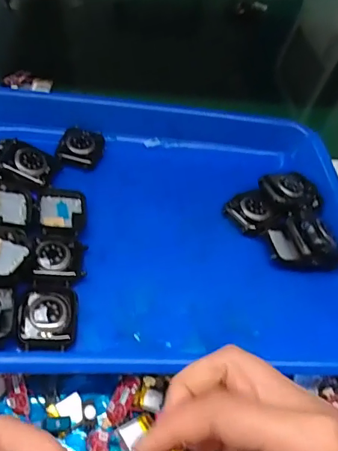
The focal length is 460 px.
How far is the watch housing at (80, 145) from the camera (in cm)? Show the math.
Endpoints: (59, 141), (103, 154)
Actual size ≈ 3.9 cm
Apparent size = √((103 − 59)² + (154 − 141)²) = 46 px
Distance = focal length × actual size ÷ apparent size = 460 × 3.9 ÷ 46 = 39.0 cm
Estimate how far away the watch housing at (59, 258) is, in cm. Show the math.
Endpoints: (31, 272), (85, 272)
Actual size ≈ 3.7 cm
Apparent size = 85 − 31 = 54 px
Distance = focal length × actual size ÷ apparent size = 460 × 3.7 ÷ 54 = 31.5 cm
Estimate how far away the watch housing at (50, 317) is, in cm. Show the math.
Endpoints: (46, 284), (46, 350)
Actual size ≈ 4.2 cm
Apparent size = 350 − 284 = 66 px
Distance = focal length × actual size ÷ apparent size = 460 × 4.2 ÷ 66 = 29.3 cm
